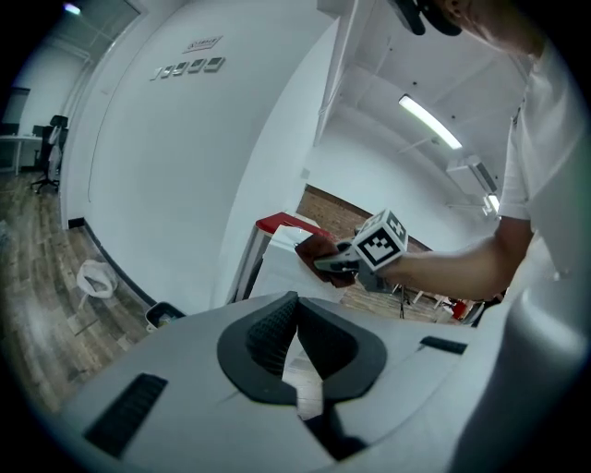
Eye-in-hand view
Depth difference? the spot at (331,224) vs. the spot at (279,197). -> ~171 centimetres
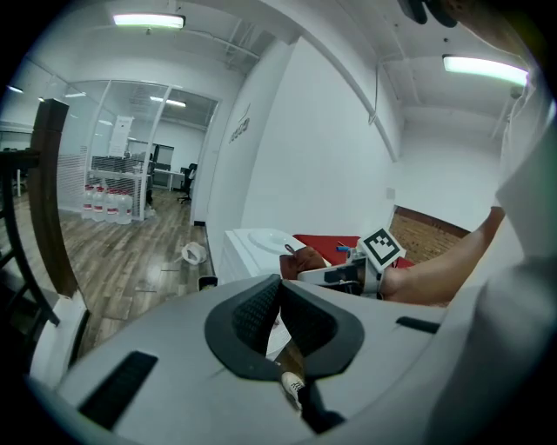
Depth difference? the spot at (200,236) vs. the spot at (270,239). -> ~149 centimetres
